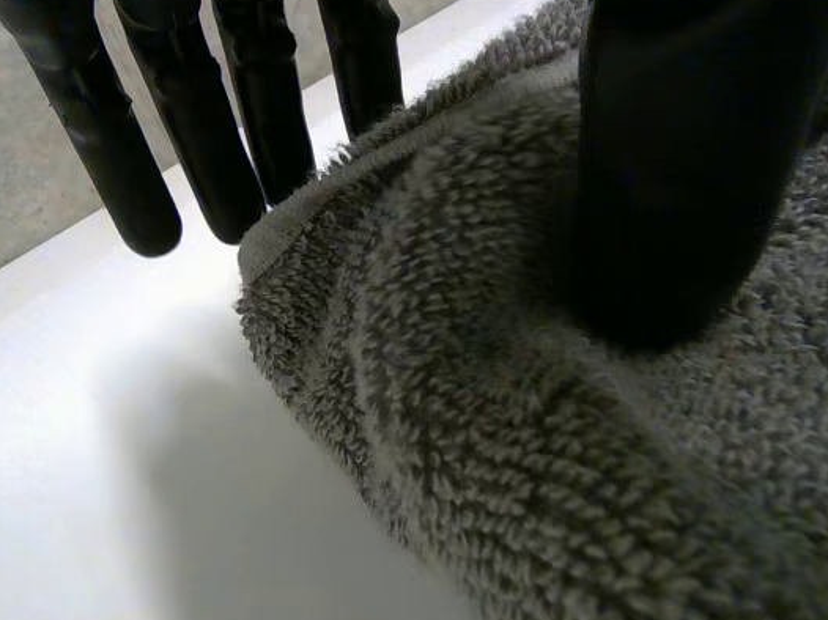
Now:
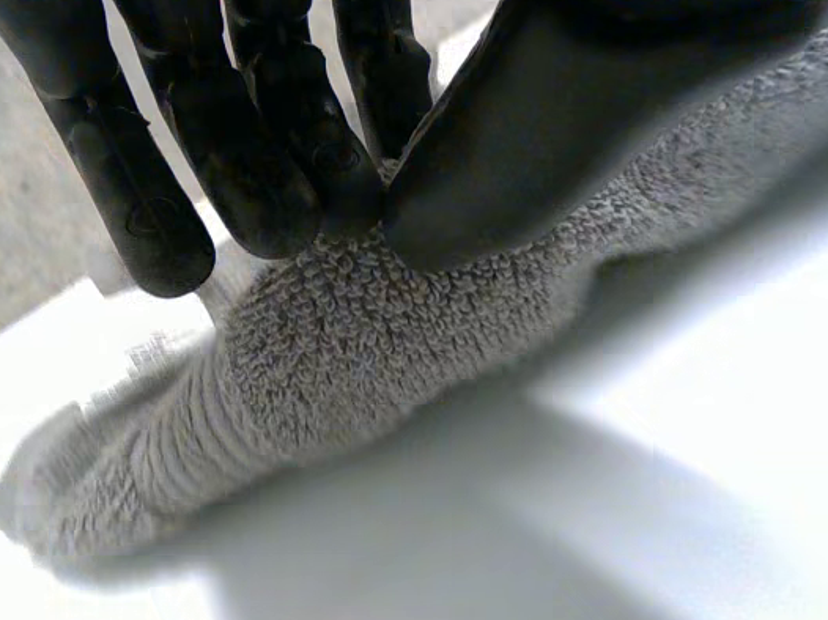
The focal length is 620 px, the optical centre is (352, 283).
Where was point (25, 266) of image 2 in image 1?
out of view
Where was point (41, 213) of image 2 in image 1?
out of view
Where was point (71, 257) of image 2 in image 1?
out of view
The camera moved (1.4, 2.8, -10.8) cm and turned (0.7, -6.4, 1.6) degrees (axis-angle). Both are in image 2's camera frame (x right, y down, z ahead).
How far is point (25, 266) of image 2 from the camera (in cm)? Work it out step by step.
In image 1: out of view, so can't triangulate
Depth ≈ 57.5 cm
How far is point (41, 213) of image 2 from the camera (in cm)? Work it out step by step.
In image 1: out of view, so can't triangulate
Depth ≈ 57.4 cm
